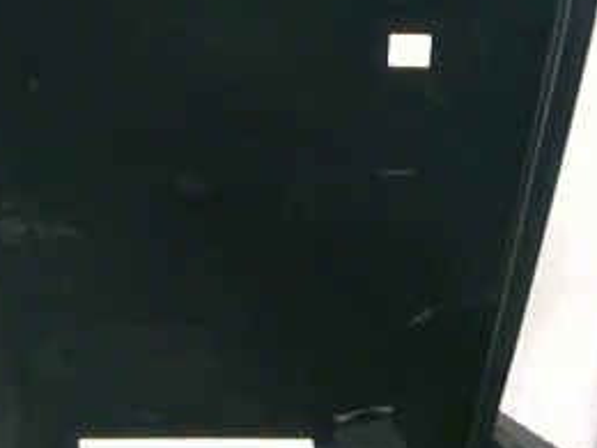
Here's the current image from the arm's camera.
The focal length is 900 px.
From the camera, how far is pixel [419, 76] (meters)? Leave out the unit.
0.100
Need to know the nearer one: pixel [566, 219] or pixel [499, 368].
pixel [499, 368]
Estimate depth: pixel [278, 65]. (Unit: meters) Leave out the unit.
0.097
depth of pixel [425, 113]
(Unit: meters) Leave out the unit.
0.102
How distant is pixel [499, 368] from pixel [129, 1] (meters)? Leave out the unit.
0.066
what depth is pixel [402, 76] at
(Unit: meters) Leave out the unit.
0.099
